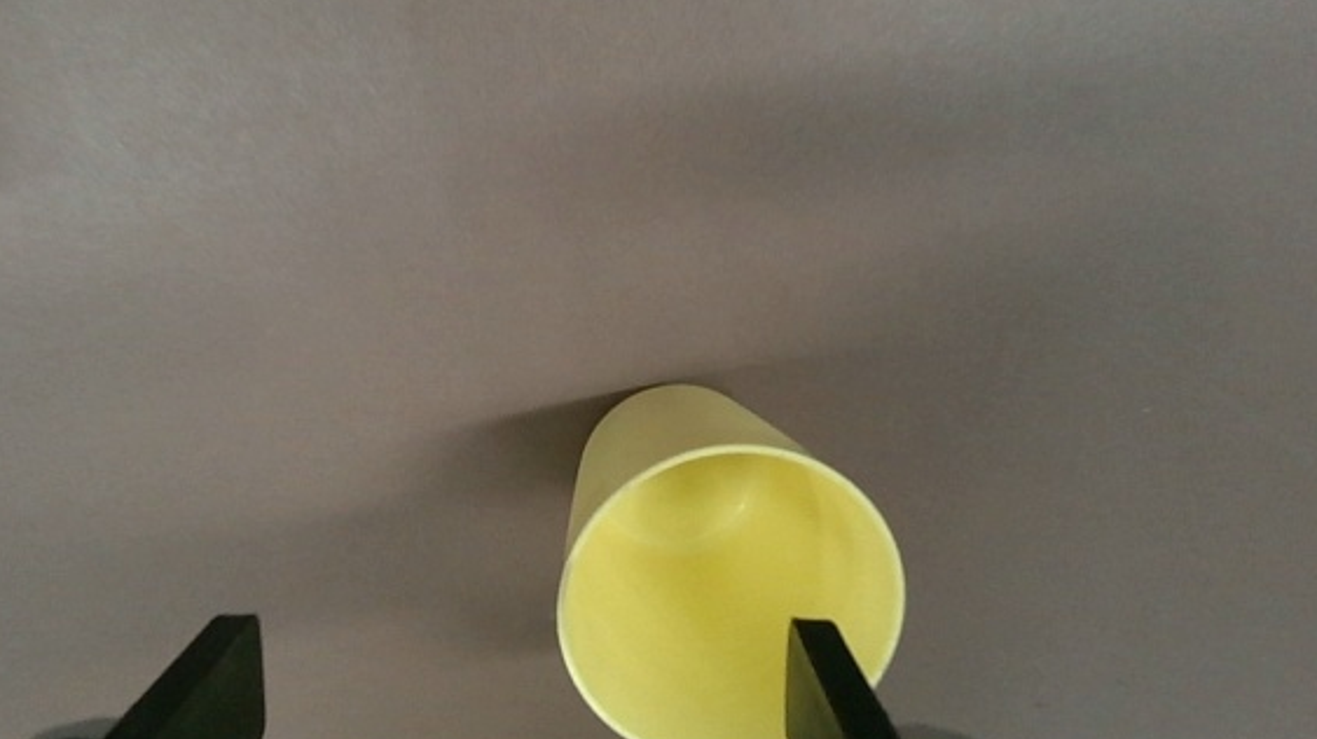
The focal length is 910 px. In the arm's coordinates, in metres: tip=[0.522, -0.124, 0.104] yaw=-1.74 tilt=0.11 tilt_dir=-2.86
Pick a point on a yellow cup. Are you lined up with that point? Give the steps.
Yellow cup: pixel (735, 604)
Going straight down, the gripper lands at: (527, 468)
Error right in the picture ≈ 0.056 m
Error up in the picture ≈ -0.030 m
Picture right, in the arm's axes = (cos(yaw), sin(yaw)) = (cos(-1.74), sin(-1.74)) = (-0.168, -0.986)
Picture up, in the arm's axes = (-sin(yaw), cos(yaw)) = (0.986, -0.168)
Move = error right × picture right + error up × picture up = 0.056 × (-0.168, -0.986) + (-0.030) × (0.986, -0.168) = (-0.039, -0.050) m
New position = tip + move = (0.522, -0.124) + (-0.039, -0.050) = (0.483, -0.174) m
Length of the move = √((-0.039)² + (-0.050)²) = 0.063 m
Lined up (within 0.02 m)? 0.063 ≥ 0.02, so no
